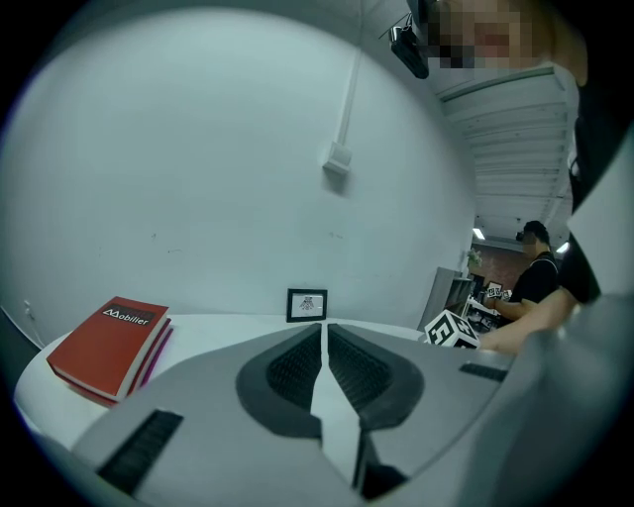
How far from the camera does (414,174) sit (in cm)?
67.8

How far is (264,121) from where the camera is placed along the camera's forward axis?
0.370 m

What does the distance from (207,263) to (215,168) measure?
0.281 metres

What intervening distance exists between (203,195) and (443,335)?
2.077ft

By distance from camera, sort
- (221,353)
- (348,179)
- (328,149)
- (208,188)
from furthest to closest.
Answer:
(348,179), (328,149), (208,188), (221,353)

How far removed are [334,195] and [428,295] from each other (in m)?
1.036

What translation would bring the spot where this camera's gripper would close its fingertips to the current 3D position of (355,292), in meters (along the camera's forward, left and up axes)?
(0.524, -0.153, -0.124)

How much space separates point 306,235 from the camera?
1.641 feet

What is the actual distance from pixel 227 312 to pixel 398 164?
951 mm

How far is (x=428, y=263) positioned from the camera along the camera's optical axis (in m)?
0.871

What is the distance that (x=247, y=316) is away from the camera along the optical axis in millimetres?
448

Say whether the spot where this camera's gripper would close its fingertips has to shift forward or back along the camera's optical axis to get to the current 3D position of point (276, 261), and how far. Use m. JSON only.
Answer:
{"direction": "forward", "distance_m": 0.365}

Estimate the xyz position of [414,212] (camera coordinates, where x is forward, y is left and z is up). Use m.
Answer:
(0.718, -0.521, 0.217)

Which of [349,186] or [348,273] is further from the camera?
[348,273]

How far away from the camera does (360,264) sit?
61.7cm

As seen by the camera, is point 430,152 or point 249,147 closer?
point 249,147

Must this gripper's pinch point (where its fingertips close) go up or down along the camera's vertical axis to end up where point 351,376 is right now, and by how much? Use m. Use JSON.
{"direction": "down", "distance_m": 0.025}

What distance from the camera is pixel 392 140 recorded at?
0.581 metres

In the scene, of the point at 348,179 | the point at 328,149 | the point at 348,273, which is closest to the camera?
the point at 328,149

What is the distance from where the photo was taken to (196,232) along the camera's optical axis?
1.185 ft

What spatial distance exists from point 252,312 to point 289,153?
0.540 m

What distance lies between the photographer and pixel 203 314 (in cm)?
39.7

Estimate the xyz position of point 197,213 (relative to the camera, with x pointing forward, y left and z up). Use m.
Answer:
(0.353, 0.345, 0.112)

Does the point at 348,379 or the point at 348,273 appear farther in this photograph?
the point at 348,273

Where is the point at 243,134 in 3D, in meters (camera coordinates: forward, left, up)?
(0.356, 0.228, 0.359)

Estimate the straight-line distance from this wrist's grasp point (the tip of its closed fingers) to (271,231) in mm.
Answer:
393

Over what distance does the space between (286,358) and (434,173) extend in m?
1.182
